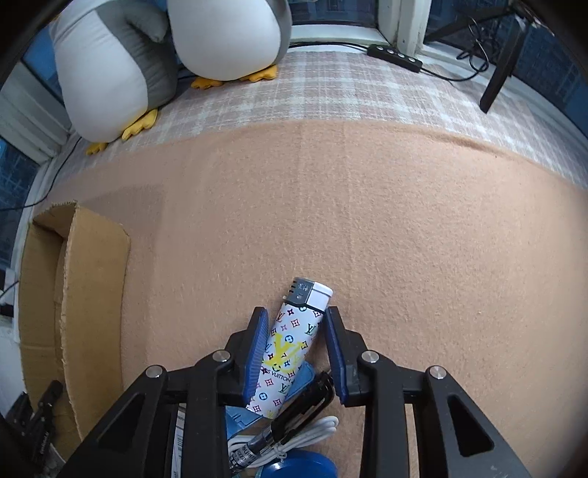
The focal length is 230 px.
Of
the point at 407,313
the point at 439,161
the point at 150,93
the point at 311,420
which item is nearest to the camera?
the point at 311,420

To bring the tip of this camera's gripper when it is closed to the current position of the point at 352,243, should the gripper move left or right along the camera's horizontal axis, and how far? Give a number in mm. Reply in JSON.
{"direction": "right", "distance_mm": 34}

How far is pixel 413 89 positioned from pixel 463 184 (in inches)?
4.87

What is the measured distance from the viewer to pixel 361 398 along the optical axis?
0.06 meters

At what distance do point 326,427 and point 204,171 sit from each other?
198 mm

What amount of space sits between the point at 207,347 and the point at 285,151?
14.9 cm

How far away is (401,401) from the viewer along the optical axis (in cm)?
5.2

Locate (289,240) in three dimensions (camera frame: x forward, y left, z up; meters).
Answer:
(0.141, 0.003, 0.010)

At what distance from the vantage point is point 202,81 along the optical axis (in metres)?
0.20

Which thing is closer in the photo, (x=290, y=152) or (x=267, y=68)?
(x=290, y=152)

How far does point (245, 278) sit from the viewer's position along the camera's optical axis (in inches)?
5.45

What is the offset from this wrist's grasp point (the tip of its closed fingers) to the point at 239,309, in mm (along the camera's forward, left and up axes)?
(5, 36, 3)

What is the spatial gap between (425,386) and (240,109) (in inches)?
9.58

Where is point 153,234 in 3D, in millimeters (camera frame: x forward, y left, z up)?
(156, 113, 17)

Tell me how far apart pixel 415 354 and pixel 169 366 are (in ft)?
0.54

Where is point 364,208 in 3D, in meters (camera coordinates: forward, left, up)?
(0.140, -0.045, 0.031)

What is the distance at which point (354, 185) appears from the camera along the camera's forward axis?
0.474 ft

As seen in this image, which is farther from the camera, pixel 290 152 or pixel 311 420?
pixel 290 152

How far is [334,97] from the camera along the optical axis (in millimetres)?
171

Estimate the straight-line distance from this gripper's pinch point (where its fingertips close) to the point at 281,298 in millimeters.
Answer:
15

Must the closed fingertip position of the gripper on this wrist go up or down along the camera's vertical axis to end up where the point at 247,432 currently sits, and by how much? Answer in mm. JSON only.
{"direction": "down", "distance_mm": 80}

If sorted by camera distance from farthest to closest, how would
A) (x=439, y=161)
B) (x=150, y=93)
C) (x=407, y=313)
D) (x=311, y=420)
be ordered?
(x=150, y=93), (x=439, y=161), (x=407, y=313), (x=311, y=420)

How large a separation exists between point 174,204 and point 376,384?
0.18m

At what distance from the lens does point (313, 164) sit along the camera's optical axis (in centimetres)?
15.2

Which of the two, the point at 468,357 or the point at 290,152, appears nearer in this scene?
the point at 468,357

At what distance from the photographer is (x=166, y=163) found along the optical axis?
174 mm

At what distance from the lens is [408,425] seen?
102 mm
